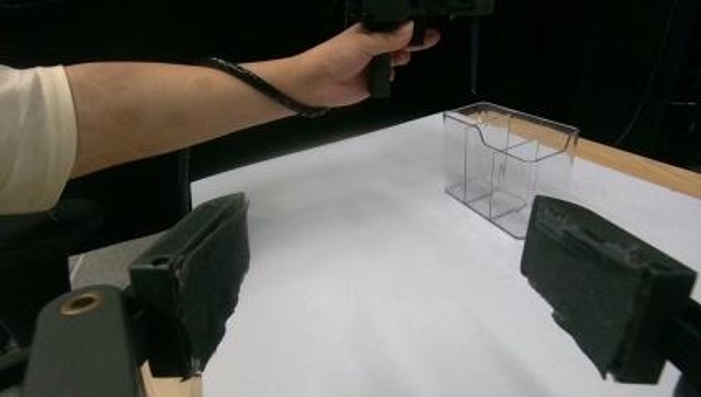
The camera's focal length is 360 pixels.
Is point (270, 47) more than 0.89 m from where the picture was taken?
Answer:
yes
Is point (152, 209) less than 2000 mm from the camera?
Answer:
yes
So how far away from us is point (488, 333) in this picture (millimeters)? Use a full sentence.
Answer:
Point (488, 333) appears at a camera distance of 269 mm.
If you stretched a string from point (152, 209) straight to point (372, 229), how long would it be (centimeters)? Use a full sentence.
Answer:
Point (152, 209) and point (372, 229) are 133.0 cm apart.
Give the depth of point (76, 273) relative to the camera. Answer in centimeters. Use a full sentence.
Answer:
The camera is separated from point (76, 273) by 153.4 cm.
